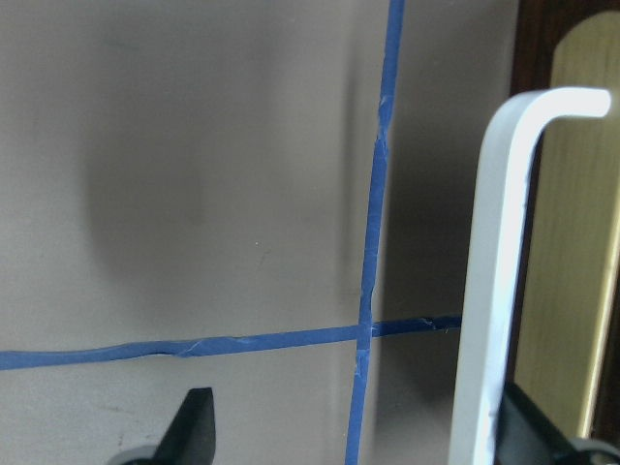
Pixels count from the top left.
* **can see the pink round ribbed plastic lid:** false
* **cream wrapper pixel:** not found
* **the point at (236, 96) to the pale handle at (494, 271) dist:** 16 cm
